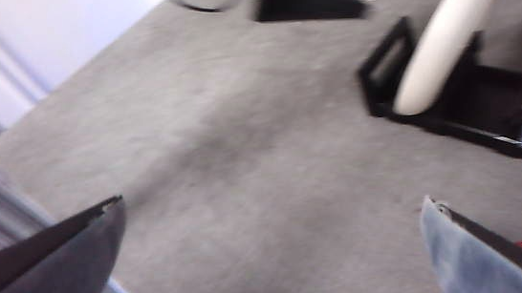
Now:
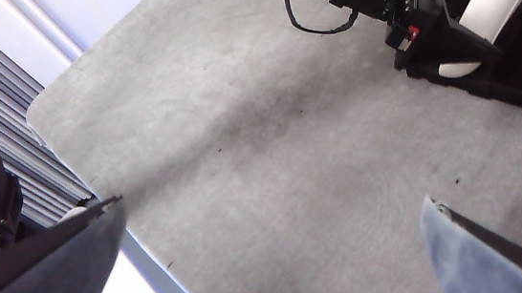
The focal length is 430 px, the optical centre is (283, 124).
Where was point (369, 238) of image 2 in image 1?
[339, 265]
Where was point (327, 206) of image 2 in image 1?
[298, 237]
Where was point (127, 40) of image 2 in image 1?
[96, 80]
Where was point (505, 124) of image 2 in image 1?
[456, 157]
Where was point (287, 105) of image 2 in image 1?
[257, 142]
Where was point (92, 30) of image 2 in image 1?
[54, 70]
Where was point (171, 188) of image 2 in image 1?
[142, 224]
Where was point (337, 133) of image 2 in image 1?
[305, 167]
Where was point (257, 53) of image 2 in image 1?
[228, 94]
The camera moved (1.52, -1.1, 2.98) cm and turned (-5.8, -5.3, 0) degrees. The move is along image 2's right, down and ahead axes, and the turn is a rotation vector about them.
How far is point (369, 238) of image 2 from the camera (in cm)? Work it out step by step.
Same point in image 1: (339, 265)
Lens distortion: small
With the camera's turn undone = (339, 265) rotated by (5.8, 5.3, 0) degrees = (378, 220)
Shift in y = 220 - 238 = -18 px
Pixels from centre = 220 - 124 = 96 px
Depth = (focal length * move down - pixels from centre * move ahead) / shift = (430 * (-1.1) - 96 * 2.98) / (-18) = (-473 - 286.08) / (-18) = -759.08 / (-18) = 42.2 cm
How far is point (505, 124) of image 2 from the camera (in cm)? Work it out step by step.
Same point in image 1: (456, 157)
Lens distortion: small
With the camera's turn undone = (456, 157) rotated by (5.8, 5.3, 0) degrees = (504, 114)
Shift in y = 114 - 124 = -10 px
Pixels from centre = 114 - 124 = -10 px
Depth = (focal length * move down - pixels from centre * move ahead) / shift = (430 * (-1.1) - (-10) * 2.98) / (-10) = (-473 - (-29.8)) / (-10) = -443.2 / (-10) = 44.3 cm
